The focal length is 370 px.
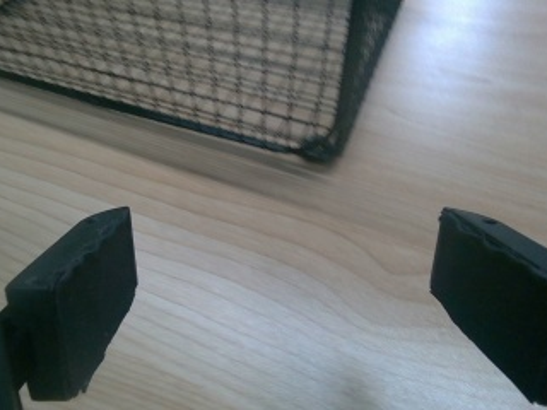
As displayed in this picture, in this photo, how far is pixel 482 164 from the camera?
0.20 m

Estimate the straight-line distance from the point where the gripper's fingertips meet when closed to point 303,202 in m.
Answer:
0.08

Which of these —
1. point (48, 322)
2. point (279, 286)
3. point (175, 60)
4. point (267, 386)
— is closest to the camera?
point (48, 322)

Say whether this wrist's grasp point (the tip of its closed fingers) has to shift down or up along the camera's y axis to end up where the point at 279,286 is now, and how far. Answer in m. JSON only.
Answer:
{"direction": "down", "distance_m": 0.029}

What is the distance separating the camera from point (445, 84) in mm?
247

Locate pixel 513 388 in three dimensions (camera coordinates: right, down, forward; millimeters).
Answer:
(87, 67, 139)

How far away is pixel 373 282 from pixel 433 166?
0.263ft

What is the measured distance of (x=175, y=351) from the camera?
0.474ft

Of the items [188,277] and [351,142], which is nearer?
[188,277]

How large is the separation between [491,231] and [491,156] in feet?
0.50

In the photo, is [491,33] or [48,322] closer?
[48,322]

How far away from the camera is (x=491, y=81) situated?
24.9 centimetres

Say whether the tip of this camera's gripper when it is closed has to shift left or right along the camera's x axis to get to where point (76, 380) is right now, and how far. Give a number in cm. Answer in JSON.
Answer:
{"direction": "left", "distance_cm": 3.8}

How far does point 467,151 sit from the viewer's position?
0.21 m

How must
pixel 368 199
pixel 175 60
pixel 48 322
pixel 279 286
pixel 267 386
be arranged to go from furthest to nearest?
pixel 175 60 > pixel 368 199 > pixel 279 286 > pixel 267 386 > pixel 48 322

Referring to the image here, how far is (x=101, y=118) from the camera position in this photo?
0.23 meters

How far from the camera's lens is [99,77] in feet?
0.83

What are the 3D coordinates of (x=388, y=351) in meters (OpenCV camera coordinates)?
(0.044, 0.057, 0.146)

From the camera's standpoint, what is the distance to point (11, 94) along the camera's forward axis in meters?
0.24

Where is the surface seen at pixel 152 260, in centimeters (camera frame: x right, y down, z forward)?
(-5.6, 2.6, 16.8)

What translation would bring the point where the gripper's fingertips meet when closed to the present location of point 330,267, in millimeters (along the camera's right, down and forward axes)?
(23, 21, 55)

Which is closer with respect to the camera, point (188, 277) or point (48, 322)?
point (48, 322)

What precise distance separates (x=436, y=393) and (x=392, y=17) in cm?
26.3

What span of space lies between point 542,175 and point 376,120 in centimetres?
8.9

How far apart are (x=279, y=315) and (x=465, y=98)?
18.3 centimetres

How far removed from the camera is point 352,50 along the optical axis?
0.518 feet

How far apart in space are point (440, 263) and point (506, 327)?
0.02 meters
